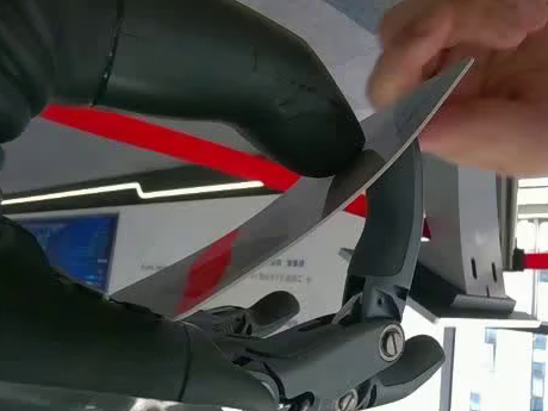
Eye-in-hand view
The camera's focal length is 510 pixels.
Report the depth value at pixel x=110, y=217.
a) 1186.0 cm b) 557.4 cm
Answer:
b)
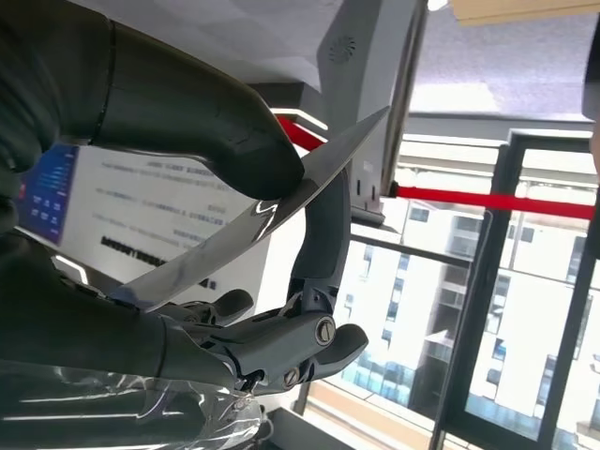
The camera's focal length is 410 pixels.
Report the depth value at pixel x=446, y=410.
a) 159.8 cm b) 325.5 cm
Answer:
b)
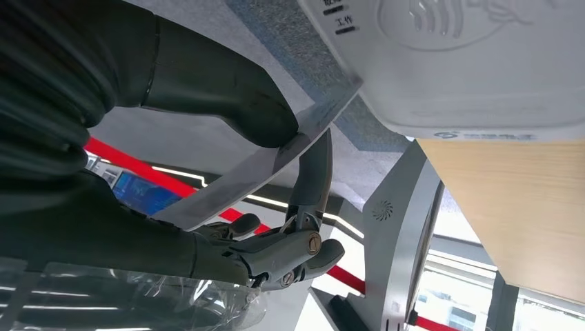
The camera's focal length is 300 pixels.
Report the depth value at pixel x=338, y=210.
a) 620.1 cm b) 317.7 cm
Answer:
b)
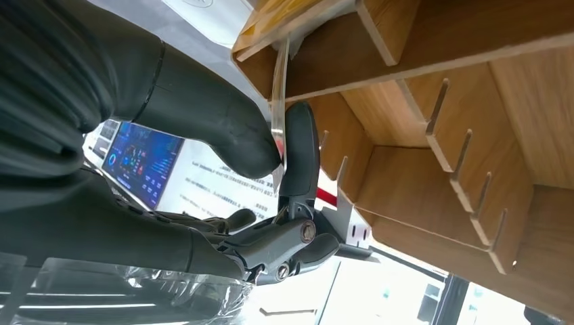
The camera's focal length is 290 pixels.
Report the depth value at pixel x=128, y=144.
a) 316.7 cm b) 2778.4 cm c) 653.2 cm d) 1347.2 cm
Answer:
c)
